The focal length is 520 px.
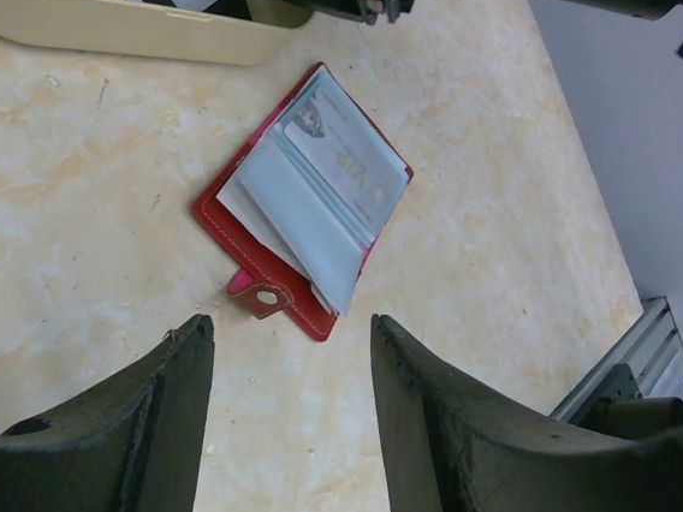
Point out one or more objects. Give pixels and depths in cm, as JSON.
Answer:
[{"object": "card holder", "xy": [302, 201], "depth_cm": 29.0}]

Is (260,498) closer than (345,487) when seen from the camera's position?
Yes

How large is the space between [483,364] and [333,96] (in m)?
0.22

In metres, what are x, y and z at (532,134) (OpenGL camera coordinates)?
(0.199, 0.129, -0.571)

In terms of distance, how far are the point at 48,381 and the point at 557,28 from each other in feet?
2.39

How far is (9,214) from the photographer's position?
193 mm

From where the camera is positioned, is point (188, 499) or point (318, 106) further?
point (318, 106)

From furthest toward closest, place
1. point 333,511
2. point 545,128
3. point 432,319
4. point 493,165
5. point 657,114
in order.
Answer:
point 657,114
point 545,128
point 493,165
point 432,319
point 333,511

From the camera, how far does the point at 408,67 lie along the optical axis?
0.43m

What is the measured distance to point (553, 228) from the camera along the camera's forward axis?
0.55 meters

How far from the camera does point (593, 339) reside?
54.5 cm

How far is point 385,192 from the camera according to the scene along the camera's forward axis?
34.7 cm

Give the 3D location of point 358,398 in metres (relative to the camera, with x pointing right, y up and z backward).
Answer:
(0.009, -0.082, -0.301)

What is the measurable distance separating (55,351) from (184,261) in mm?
71

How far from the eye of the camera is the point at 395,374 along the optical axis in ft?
0.37

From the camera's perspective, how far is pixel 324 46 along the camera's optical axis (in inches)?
14.22

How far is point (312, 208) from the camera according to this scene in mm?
294

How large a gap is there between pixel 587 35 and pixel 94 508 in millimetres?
783
